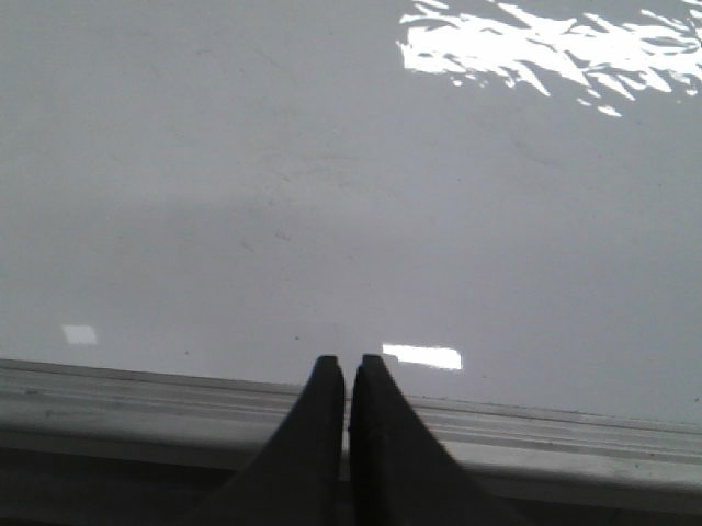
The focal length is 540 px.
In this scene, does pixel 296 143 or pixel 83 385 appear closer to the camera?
pixel 83 385

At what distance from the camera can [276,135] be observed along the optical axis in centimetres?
20.2

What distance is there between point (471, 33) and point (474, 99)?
0.093 feet

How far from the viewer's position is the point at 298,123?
203 mm

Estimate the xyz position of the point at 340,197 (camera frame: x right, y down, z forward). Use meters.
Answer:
(-0.004, -0.016, 0.198)

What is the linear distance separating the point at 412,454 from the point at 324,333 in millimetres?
106

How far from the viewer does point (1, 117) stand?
204 mm

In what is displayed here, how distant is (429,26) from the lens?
0.211 m

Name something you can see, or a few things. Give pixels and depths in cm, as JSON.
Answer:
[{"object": "board", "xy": [330, 197], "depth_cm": 19.8}]

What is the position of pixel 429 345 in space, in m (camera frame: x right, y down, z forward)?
(0.026, 0.035, 0.181)

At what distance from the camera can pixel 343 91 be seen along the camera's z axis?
0.686ft

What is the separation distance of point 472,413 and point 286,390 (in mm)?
57

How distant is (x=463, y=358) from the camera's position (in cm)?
17.9

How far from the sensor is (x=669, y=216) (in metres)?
0.200

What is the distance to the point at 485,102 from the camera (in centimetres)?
20.8

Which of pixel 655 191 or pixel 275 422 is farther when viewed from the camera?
pixel 655 191

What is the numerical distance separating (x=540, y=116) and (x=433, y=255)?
0.069 metres

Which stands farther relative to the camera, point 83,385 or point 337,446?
point 83,385
